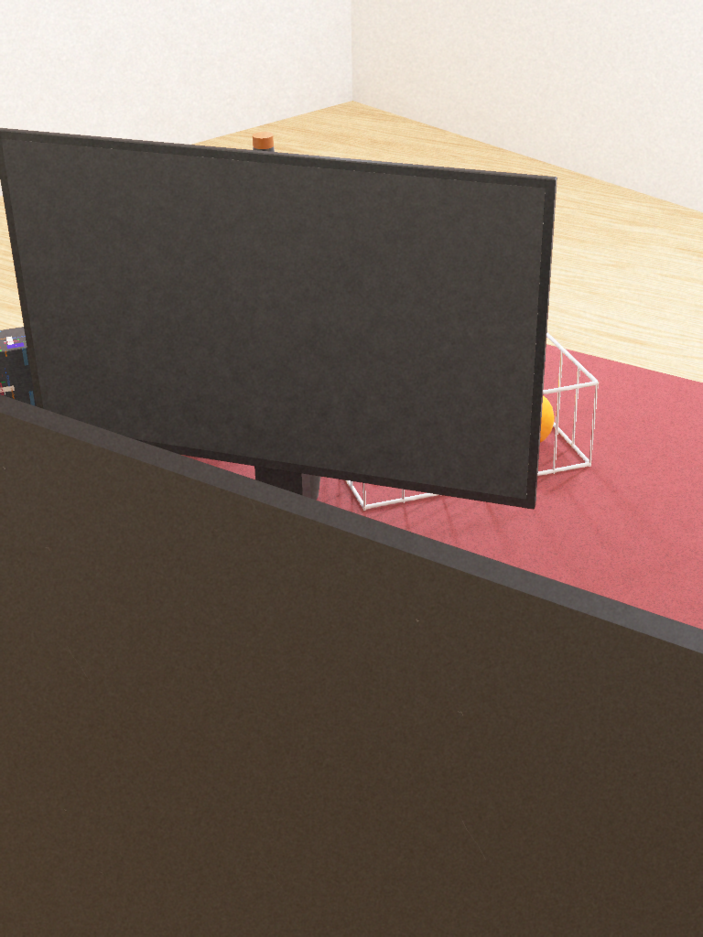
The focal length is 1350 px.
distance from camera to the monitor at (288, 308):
1.35 m
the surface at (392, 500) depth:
1.67 m
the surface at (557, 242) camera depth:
4.17 m
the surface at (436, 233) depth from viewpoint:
1.26 m
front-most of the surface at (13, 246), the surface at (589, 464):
The surface at (13, 246)
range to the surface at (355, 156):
4.90 m
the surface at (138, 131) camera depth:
4.88 m
